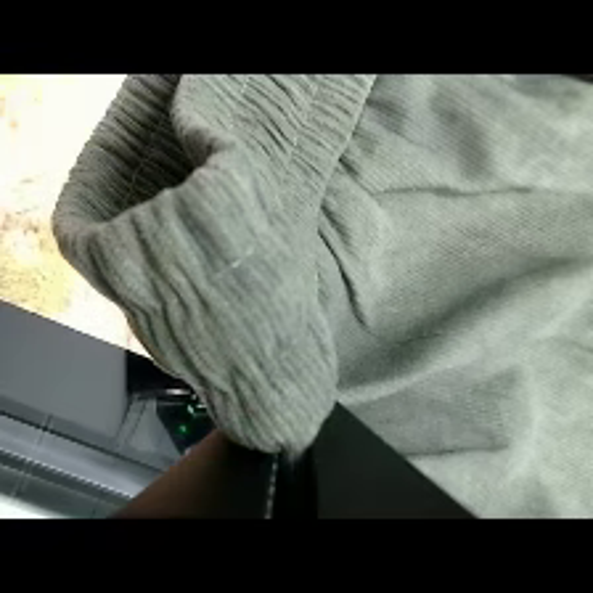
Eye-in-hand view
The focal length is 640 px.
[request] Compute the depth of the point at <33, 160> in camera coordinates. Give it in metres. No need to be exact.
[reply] 0.23 metres
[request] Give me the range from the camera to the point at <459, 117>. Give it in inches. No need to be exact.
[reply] 6 inches
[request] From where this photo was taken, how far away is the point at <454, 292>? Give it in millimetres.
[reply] 173 millimetres
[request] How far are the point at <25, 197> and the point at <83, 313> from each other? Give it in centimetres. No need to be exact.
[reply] 5 centimetres
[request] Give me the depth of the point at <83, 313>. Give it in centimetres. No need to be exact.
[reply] 23 centimetres
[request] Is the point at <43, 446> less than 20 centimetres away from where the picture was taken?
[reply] No
